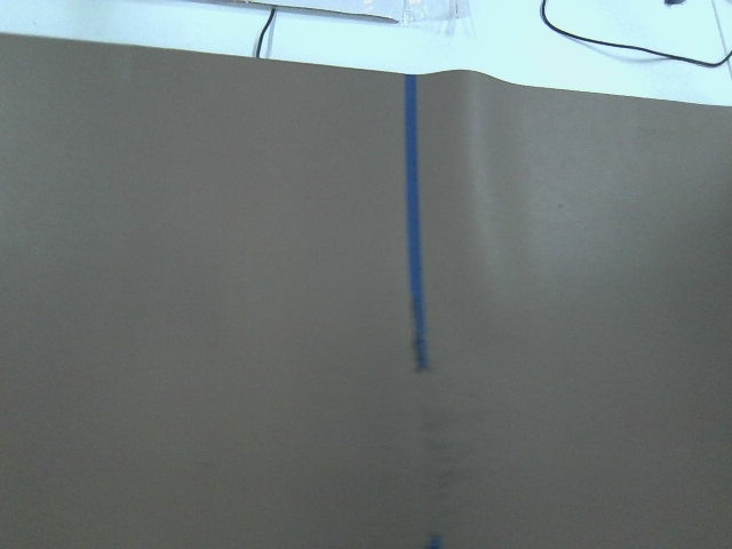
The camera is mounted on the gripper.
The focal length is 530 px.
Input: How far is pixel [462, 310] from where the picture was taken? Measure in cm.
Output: Pixel [462, 310] sits about 39.6 centimeters away.
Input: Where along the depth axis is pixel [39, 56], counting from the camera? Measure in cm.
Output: Roughly 45.8 centimeters from the viewpoint.
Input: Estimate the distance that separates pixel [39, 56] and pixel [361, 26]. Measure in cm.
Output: Best guess: 31.9 centimeters.
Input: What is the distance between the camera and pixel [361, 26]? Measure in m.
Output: Roughly 0.588 meters from the viewpoint.
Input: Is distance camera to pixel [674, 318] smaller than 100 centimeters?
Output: yes
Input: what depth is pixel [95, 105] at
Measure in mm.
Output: I'd say 443 millimeters.
